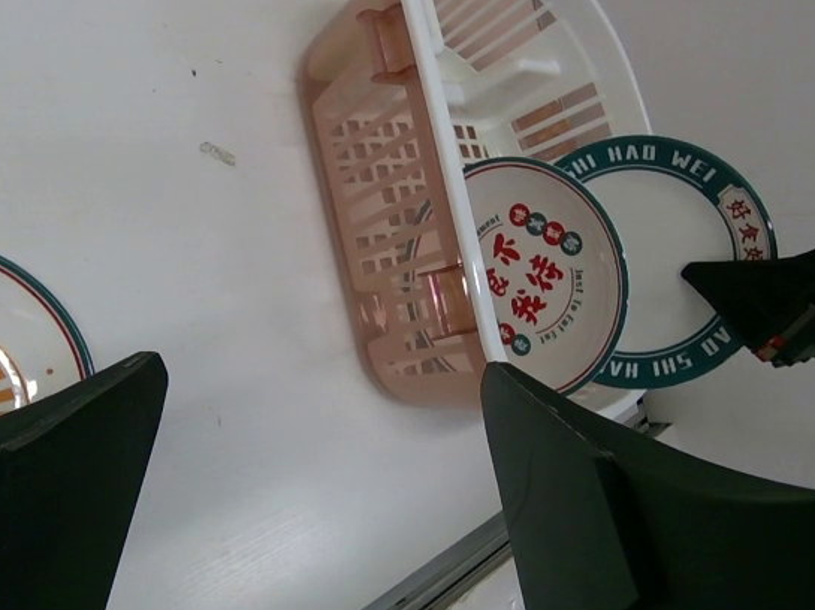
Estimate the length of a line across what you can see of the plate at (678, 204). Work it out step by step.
Real size ≈ 18.3 cm
Edges: (655, 137), (698, 375)
Size in the image = √((698 - 655)² + (375 - 137)²) = 242 px
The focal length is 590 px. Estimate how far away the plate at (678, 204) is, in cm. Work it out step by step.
Depth = focal length × real size / size in the image = 590 × 18.3 / 242 = 44.6 cm
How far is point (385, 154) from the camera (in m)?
0.43
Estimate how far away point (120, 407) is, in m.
0.12
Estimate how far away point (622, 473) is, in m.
0.08
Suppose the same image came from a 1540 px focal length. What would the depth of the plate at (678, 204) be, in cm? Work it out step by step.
Depth = focal length × real size / size in the image = 1540 × 18.3 / 242 = 116.5 cm
